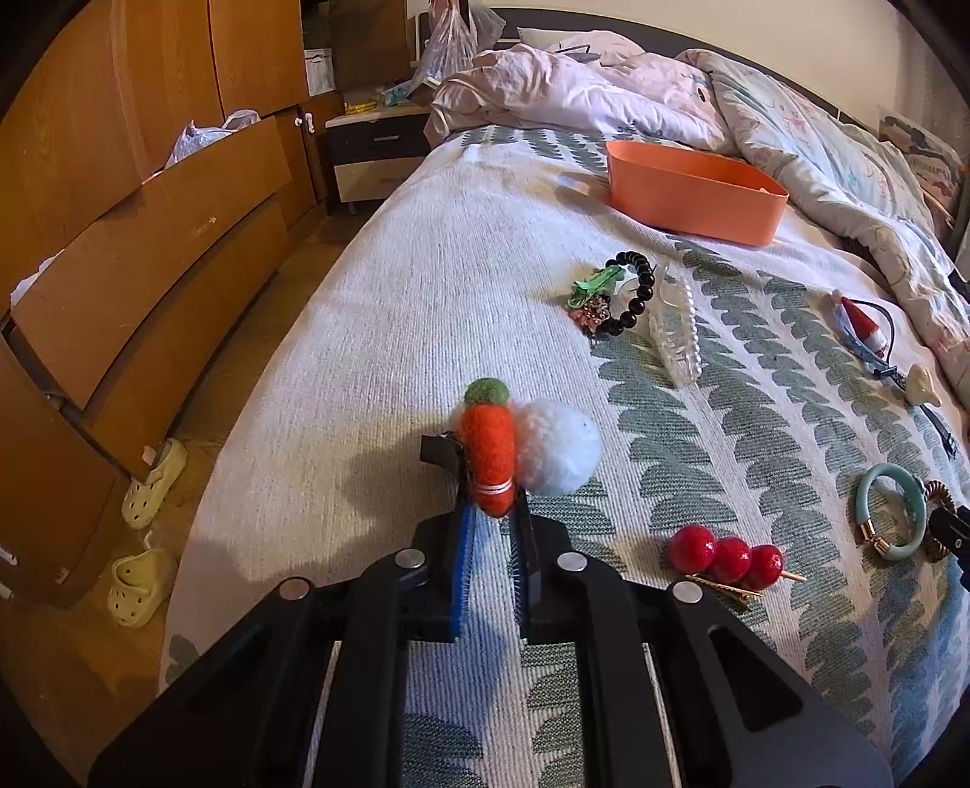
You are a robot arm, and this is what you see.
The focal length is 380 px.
Operator: Pretend the robot grabs the orange pompom at (486, 430) and brings it to the orange basket at (692, 193). Does the gripper carry it left or right in the frame?
Robot: Right
Operator: In the camera's frame, what displacement brings the white pompom at (557, 441) to where the orange basket at (692, 193) is? Give left/right, up/down and forward/back. No need to be exact.
Robot: 17cm to the right, 20cm up, 17cm forward
Operator: quick depth q: does the orange basket at (692, 193) need to go farther from the cam or closer to the cam to get to the orange pompom at (486, 430)?
Robot: Closer
Operator: The orange pompom at (486, 430) narrower than 3cm?
Robot: Yes
